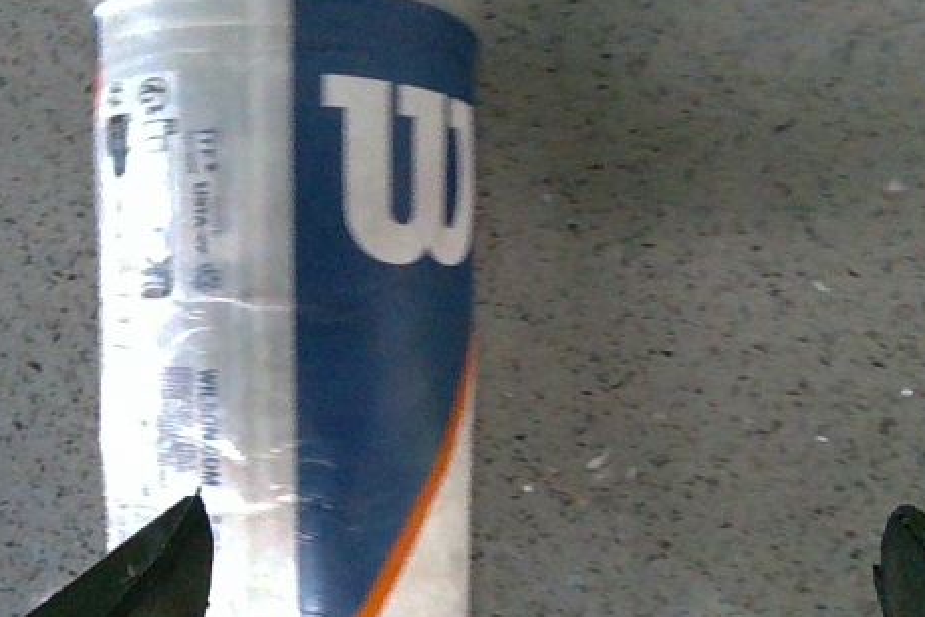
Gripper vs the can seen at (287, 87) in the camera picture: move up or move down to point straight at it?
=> Up.
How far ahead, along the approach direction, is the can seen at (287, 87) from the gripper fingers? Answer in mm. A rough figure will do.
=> 51 mm.
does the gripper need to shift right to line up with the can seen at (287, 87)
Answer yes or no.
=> No.
